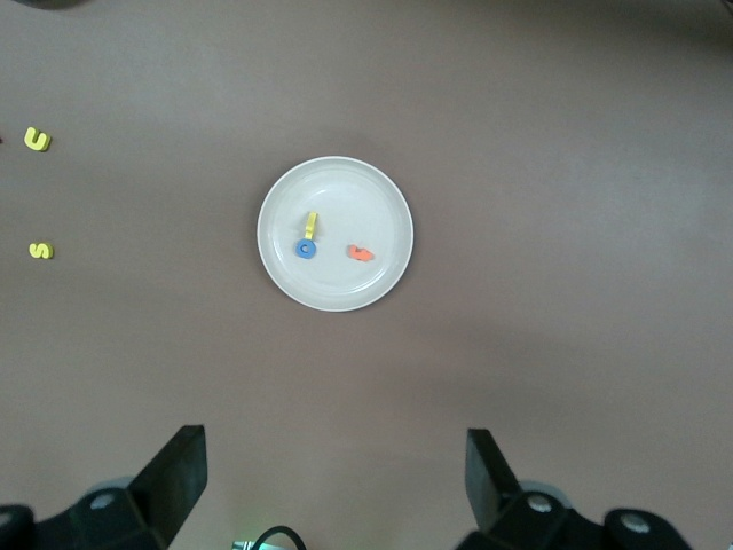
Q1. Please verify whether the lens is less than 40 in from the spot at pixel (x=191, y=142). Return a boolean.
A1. True

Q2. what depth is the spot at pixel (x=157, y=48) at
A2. 21 in

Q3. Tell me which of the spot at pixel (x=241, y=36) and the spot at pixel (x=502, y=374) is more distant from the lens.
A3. The spot at pixel (x=502, y=374)

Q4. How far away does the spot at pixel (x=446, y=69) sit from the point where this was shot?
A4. 22 in

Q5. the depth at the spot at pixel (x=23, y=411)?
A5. 25 in

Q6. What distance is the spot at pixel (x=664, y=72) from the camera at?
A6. 22 in

